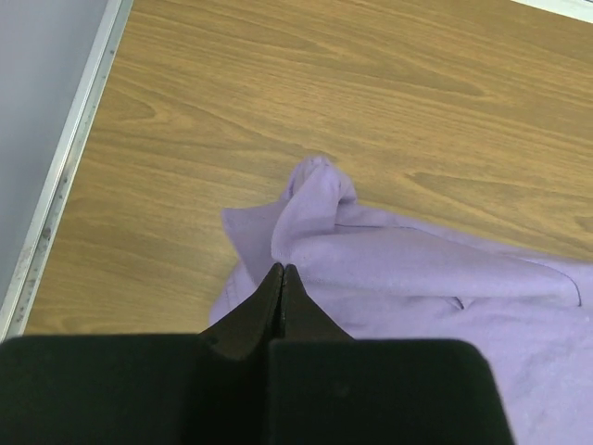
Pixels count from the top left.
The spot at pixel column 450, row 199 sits 255 mm from the camera.
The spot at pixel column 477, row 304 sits 248 mm from the camera.
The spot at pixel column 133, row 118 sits 261 mm from the camera.
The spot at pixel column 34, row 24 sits 253 mm from the camera.
